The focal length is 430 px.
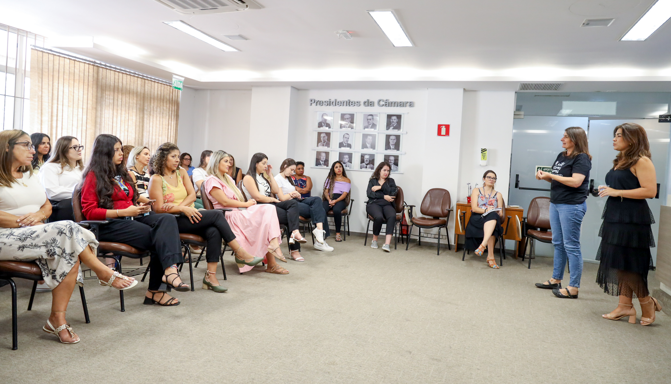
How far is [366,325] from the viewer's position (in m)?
3.27

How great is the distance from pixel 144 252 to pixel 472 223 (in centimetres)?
452

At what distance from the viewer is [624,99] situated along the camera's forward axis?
6922 mm

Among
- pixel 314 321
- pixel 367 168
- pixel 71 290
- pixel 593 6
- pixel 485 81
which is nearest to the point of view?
pixel 71 290

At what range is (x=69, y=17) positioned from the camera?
17.2ft

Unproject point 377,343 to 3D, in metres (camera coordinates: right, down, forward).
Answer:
(0.28, 1.03, 2.92)

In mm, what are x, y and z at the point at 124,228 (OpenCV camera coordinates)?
(-1606, 274, 3277)

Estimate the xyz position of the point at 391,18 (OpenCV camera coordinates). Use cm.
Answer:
(61, -187, 466)

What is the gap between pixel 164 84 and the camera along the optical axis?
816 cm

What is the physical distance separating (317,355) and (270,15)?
12.2 feet

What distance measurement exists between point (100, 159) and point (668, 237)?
480 cm

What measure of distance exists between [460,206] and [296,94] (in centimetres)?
379

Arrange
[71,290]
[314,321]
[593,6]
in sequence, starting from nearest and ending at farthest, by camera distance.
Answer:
[71,290] < [314,321] < [593,6]

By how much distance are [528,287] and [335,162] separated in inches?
157

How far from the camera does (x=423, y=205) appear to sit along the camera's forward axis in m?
7.29

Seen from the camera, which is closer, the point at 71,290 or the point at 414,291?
the point at 71,290

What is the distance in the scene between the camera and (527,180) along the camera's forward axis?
290 inches

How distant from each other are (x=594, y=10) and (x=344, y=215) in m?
4.56

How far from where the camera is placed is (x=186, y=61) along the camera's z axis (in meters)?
7.39

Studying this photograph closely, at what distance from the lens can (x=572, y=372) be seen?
2645 millimetres

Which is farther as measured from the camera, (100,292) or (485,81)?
(485,81)

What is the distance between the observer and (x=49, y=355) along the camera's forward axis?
2445mm

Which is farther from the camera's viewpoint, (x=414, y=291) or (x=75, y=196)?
(x=414, y=291)
